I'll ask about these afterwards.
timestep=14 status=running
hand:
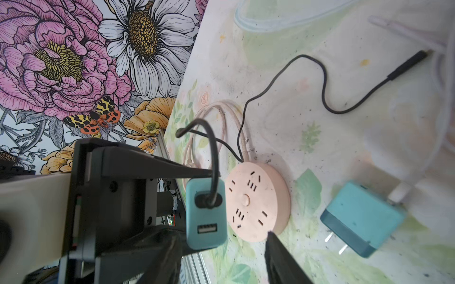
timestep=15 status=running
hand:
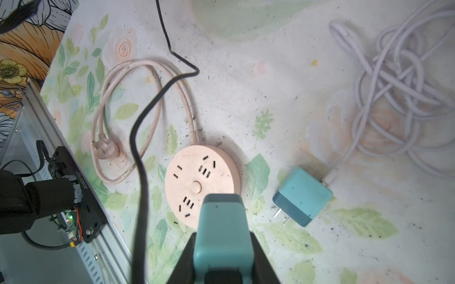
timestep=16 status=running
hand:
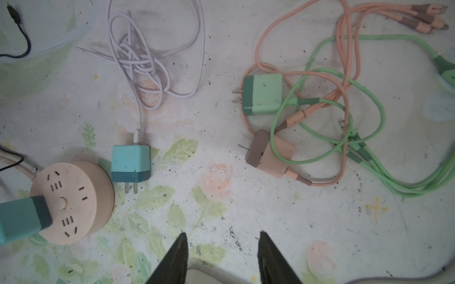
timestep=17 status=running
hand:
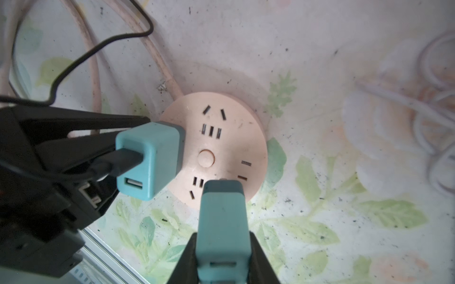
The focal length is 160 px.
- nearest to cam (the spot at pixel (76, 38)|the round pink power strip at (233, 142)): The round pink power strip at (233, 142)
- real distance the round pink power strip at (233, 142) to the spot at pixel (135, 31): 5.1 inches
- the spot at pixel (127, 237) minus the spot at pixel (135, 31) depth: 3.4 inches
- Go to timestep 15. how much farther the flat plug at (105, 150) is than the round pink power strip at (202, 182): 3.0 inches
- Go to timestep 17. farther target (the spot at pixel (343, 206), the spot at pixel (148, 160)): The spot at pixel (343, 206)
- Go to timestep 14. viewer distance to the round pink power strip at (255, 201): 8.3 inches
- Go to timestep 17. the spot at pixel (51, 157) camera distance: 3.4 inches
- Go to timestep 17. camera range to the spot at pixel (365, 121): 5.0 inches
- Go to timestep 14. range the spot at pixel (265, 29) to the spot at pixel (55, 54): 20.4 inches
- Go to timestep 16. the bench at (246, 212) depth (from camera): 8.3 inches
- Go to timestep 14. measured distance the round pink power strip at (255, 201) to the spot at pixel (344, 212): 3.8 inches
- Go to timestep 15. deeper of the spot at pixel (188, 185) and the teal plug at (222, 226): The spot at pixel (188, 185)
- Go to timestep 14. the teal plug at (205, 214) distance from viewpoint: 4.1 inches
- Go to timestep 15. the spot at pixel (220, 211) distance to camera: 3.5 inches
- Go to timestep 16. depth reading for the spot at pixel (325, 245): 7.9 inches
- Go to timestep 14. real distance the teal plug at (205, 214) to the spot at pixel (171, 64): 21.7 inches
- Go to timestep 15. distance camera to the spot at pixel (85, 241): 12.4 inches
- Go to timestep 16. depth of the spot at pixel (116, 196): 9.1 inches
